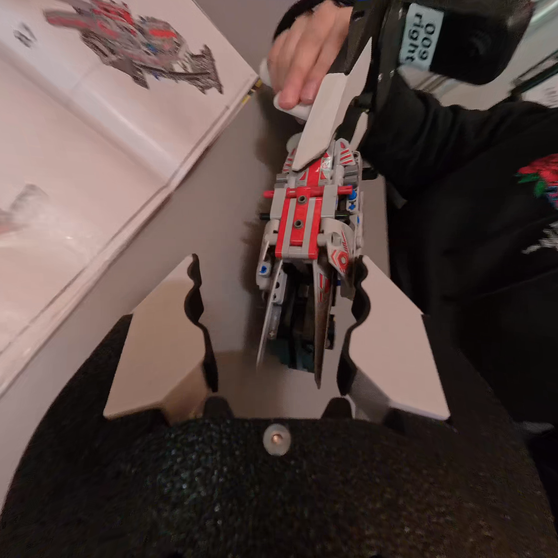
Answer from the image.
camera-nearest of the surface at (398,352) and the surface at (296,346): the surface at (398,352)
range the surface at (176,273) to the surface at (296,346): 8.4 centimeters
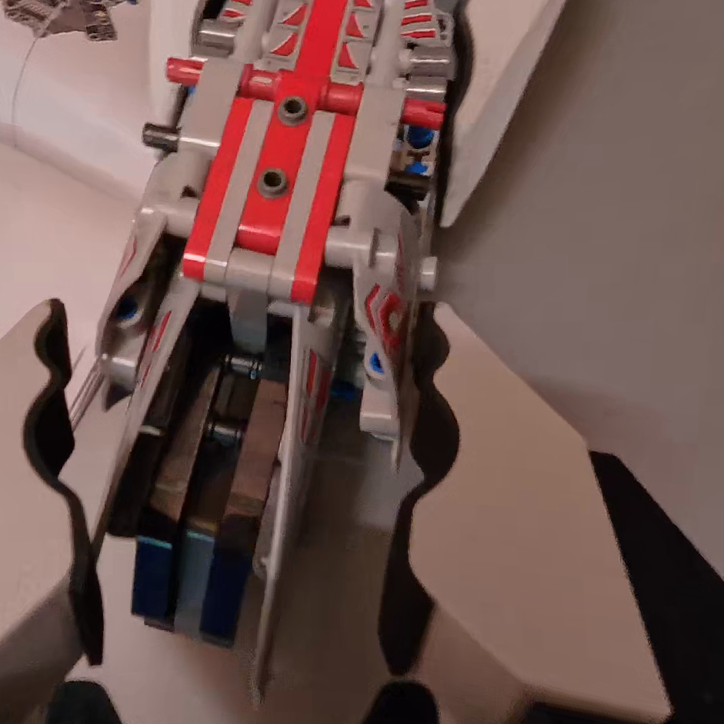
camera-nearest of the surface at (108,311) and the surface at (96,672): the surface at (108,311)
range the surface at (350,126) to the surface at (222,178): 2.7 centimeters
